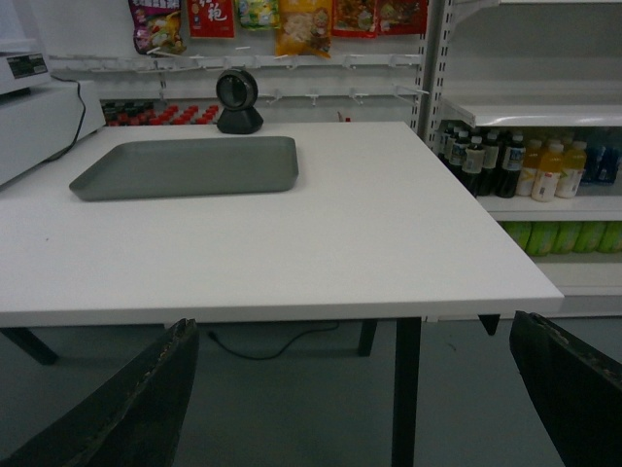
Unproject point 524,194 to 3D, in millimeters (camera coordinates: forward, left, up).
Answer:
(1313, -698, 156)

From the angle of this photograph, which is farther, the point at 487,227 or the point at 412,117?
the point at 412,117

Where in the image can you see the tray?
(185, 167)

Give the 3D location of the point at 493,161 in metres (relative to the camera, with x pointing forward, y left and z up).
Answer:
(1.272, -0.573, 0.256)

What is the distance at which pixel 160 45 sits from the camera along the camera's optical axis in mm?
1229

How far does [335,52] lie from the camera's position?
1292mm

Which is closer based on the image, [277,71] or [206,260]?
[206,260]

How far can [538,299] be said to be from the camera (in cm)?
37.9

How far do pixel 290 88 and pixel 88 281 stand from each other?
111.7cm

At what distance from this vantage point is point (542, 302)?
38.1 cm

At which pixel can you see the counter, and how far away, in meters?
(340, 233), 0.485 meters

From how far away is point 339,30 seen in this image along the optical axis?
124.1 centimetres

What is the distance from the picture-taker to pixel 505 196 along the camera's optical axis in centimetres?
130.8

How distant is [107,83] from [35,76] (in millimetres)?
685

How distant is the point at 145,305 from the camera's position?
0.365 metres

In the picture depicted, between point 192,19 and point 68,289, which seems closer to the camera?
point 68,289

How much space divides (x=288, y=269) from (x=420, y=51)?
1.180 meters

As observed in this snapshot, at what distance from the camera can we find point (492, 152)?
1.255m

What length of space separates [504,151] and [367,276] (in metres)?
1.063
